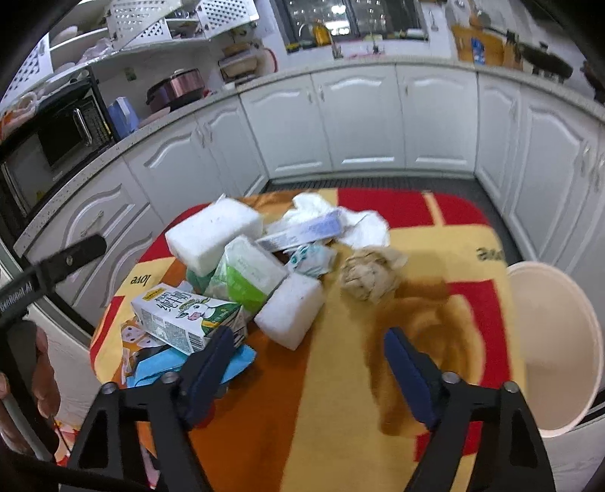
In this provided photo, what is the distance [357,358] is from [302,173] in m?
1.47

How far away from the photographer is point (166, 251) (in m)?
0.37

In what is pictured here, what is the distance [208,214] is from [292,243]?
0.303 ft

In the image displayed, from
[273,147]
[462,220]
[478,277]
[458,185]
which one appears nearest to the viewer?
[478,277]

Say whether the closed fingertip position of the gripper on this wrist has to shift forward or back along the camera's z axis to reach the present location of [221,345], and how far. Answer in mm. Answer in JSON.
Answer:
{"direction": "back", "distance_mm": 36}

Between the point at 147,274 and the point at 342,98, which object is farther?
the point at 342,98

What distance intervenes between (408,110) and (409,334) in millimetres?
1289

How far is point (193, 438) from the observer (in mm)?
147

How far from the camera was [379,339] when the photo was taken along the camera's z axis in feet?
0.59

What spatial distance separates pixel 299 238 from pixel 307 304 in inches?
2.97

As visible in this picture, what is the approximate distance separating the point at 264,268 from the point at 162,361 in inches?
4.90

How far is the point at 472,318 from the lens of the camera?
6.43 inches

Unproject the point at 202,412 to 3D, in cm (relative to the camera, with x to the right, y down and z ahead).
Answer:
(-3.6, 5.1, 6.6)

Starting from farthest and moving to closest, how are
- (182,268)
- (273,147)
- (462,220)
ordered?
(273,147) → (182,268) → (462,220)

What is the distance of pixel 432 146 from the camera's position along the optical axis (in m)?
1.07

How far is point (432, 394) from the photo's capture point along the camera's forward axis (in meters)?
0.06

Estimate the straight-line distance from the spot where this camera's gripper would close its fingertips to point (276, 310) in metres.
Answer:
0.05

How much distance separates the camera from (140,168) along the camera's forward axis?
24.29 inches

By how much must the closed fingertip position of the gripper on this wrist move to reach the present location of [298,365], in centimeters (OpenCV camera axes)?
(-0.6, 4.3, 5.3)

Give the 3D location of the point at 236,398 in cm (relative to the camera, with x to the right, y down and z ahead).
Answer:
(-5.7, 10.9, 17.0)

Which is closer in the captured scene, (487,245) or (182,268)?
(487,245)

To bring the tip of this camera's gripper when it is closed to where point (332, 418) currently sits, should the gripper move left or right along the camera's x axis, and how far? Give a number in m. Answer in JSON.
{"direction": "right", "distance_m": 0.019}

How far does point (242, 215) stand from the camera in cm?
22.5

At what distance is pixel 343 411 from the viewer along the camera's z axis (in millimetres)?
147

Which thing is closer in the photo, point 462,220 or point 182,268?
point 462,220

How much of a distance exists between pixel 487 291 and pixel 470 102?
131.0 cm

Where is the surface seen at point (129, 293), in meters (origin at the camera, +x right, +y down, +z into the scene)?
(-0.299, 0.042, 0.316)
